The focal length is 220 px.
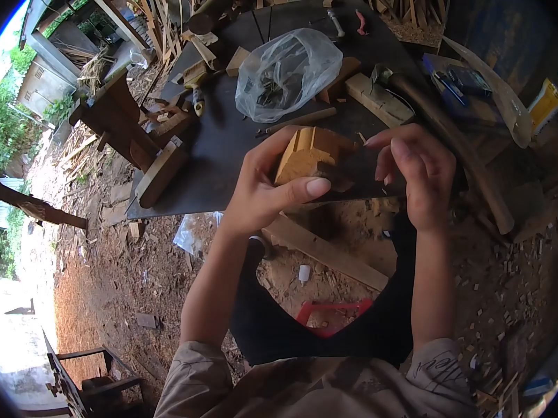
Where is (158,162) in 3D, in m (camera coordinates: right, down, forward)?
(-0.198, -0.077, 0.309)

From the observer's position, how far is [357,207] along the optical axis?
0.997 meters

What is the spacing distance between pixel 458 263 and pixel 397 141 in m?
1.081

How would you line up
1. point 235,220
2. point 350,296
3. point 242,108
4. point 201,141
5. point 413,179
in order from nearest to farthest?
point 413,179 → point 235,220 → point 242,108 → point 201,141 → point 350,296

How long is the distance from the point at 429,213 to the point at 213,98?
1.318 feet

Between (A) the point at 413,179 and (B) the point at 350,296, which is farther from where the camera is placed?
(B) the point at 350,296

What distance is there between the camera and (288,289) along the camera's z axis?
106.0 cm

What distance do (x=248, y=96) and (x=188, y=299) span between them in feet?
1.044

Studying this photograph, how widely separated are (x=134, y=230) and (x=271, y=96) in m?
1.593

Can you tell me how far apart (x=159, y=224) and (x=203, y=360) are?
1362 millimetres

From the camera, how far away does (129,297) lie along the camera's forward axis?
1.306 m

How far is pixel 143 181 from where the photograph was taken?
0.309 meters

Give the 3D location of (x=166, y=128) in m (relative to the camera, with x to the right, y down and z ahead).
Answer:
(-0.205, -0.146, 0.332)

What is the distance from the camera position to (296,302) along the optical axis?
1.022 meters

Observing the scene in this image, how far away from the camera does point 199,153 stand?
13.21 inches

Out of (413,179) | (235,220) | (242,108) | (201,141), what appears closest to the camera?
(413,179)

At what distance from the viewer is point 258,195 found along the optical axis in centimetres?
20.4

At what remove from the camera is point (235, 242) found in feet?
0.824

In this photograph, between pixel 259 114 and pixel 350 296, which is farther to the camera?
pixel 350 296

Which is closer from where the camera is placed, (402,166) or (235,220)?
(402,166)

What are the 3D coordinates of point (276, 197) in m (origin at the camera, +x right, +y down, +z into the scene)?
(-0.002, -0.010, 0.186)

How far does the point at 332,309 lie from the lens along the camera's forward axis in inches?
37.27

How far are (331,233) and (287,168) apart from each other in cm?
85.5
